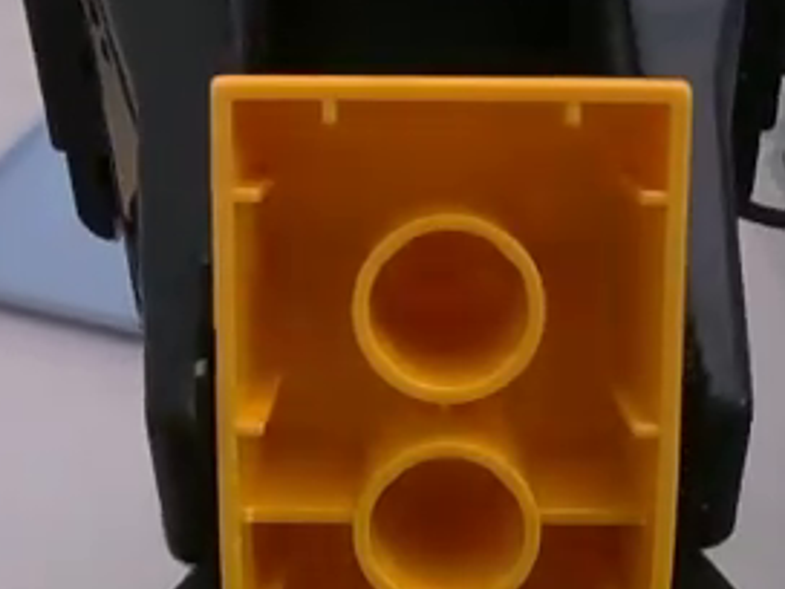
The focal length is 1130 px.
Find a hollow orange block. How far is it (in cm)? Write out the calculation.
Pixel: (451, 255)
Edge pixels: (220, 479), (676, 479)
Apparent span = 676 − 220 = 456 px
True span ≈ 3.2 cm
Depth = focal length × true span / apparent span = 1130 × 3.2 / 456 = 7.9 cm
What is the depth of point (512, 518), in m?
0.084
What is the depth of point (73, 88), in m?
0.155
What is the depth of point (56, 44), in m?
0.152
